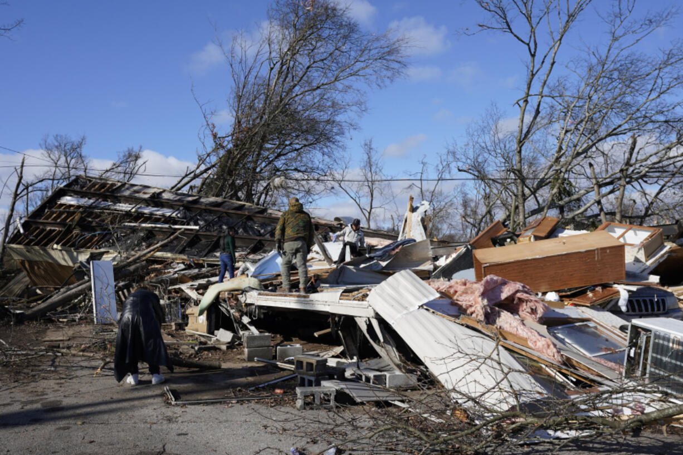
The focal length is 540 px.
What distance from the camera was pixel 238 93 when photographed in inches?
1033

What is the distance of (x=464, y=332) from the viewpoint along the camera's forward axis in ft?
20.2

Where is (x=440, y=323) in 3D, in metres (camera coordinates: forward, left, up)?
(6.30, -1.15, -1.12)

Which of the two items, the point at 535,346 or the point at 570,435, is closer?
the point at 570,435

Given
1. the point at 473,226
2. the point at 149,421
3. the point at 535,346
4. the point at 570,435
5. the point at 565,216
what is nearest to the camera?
the point at 570,435

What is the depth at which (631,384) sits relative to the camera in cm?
496

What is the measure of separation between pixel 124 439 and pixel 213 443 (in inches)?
30.3

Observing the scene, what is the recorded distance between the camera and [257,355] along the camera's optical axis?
27.9 feet

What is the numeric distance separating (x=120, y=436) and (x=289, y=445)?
4.88 feet

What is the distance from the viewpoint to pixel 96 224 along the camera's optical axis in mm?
16562

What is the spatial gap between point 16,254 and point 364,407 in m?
14.7

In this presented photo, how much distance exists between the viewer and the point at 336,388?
573 cm

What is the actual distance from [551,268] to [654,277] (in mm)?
2348

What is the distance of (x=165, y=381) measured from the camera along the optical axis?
6801 mm

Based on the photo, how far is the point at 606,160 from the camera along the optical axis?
23484 mm

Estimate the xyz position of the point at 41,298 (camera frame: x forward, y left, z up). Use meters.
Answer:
(14.60, 8.12, -1.91)

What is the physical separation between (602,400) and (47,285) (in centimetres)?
1638

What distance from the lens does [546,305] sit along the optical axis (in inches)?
290

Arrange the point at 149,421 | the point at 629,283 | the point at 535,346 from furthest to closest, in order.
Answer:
1. the point at 629,283
2. the point at 535,346
3. the point at 149,421

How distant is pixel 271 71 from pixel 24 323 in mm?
18545

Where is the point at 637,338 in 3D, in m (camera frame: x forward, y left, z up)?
(5.38, -2.95, -1.11)

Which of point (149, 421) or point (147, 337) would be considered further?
point (147, 337)

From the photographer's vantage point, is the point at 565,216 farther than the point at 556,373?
Yes
